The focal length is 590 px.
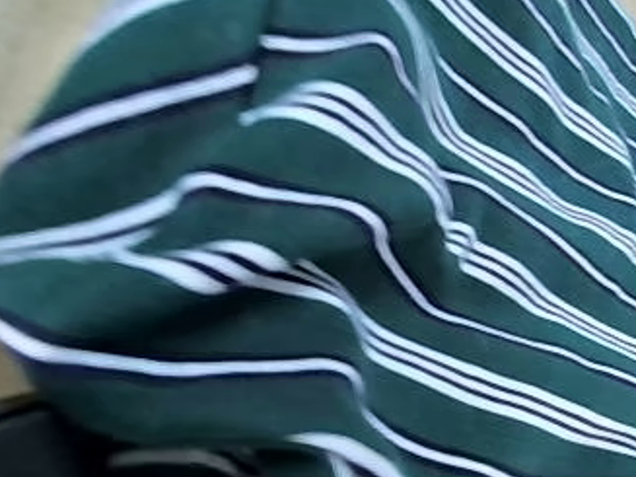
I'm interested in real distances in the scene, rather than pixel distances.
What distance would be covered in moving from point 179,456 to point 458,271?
8.6 cm

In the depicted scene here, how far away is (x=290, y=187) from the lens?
0.371 ft

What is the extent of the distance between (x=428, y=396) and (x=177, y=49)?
8.7 centimetres

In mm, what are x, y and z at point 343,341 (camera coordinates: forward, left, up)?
(107, -5, -19)

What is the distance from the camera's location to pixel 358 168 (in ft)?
0.41

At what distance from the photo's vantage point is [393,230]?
128 millimetres

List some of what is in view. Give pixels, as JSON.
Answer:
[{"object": "folded hem", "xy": [391, 439]}]

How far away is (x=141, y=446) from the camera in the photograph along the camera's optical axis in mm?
84

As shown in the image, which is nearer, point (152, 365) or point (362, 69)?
point (152, 365)

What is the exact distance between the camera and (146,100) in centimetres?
11.1

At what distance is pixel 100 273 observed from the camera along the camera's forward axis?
89mm

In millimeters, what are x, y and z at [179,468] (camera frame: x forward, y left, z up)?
(89, 22, -36)

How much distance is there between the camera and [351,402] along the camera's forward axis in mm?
101

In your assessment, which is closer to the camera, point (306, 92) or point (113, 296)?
point (113, 296)

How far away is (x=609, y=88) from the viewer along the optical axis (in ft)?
0.86

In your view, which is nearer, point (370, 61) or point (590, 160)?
point (370, 61)

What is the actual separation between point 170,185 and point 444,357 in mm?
73
